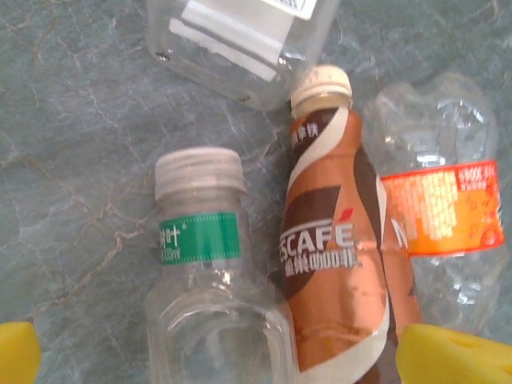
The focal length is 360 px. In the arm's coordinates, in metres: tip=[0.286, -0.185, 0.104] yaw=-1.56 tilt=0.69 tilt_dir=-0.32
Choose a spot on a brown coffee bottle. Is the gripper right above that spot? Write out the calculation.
Brown coffee bottle: at (337, 288)
Spot straight below the gripper: (190, 322)
Gap right in the image ≈ 0.059 m
Gap up in the image ≈ 0.010 m
Image right, in the arm's axes = (cos(yaw), sin(yaw)) = (cos(-1.56), sin(-1.56)) = (0.011, -1.000)
Image up, in the arm's axes = (-sin(yaw), cos(yaw)) = (1.000, 0.011)
Move = gap right × image right + gap up × image up = 0.059 × (0.011, -1.000) + 0.010 × (1.000, 0.011) = (0.011, -0.059) m
New position = tip + move = (0.286, -0.185) + (0.011, -0.059) = (0.297, -0.244) m
Distance to move = √(0.011² + (-0.059)²) = 0.060 m
Lined up (within 0.02 m)? 0.060 ≥ 0.02, so no
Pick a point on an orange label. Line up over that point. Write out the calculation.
Orange label: at (438, 215)
Spot straight below the gripper: (190, 322)
Gap right in the image ≈ 0.117 m
Gap up in the image ≈ 0.043 m
Image right, in the arm's axes = (cos(yaw), sin(yaw)) = (cos(-1.56), sin(-1.56)) = (0.011, -1.000)
Image up, in the arm's axes = (-sin(yaw), cos(yaw)) = (1.000, 0.011)
Move = gap right × image right + gap up × image up = 0.117 × (0.011, -1.000) + 0.043 × (1.000, 0.011) = (0.044, -0.117) m
New position = tip + move = (0.286, -0.185) + (0.044, -0.117) = (0.330, -0.302) m
Distance to move = √(0.044² + (-0.117)²) = 0.125 m
Lined up already (within 0.02 m)? 0.125 ≥ 0.02, so no
